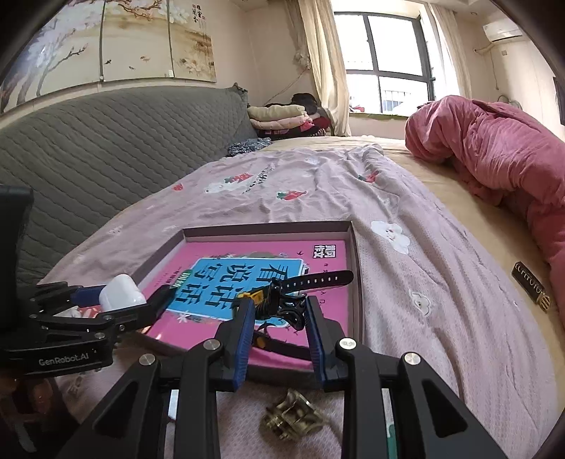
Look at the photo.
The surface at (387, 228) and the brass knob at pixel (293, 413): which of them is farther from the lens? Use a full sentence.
Given the surface at (387, 228) and the brass knob at pixel (293, 413), the farther one from the lens is the surface at (387, 228).
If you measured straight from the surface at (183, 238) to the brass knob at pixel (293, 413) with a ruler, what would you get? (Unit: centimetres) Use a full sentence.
The straight-line distance between the surface at (183, 238) and the brass knob at pixel (293, 413) is 35.4 cm.
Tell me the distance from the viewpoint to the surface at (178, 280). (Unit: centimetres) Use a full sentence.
The depth of the surface at (178, 280) is 29.3 cm.
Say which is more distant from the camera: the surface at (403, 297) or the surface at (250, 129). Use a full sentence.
Seen from the camera, of the surface at (403, 297) and the surface at (250, 129) the further one is the surface at (250, 129).
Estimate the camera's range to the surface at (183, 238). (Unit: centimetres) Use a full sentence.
The distance between the lens and the surface at (183, 238) is 38.1 cm.
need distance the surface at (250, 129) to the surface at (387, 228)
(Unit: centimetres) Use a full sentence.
The surface at (250, 129) and the surface at (387, 228) sit about 172.1 cm from each other.
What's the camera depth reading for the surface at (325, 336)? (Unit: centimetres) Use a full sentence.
The distance between the lens and the surface at (325, 336) is 8.0 cm.
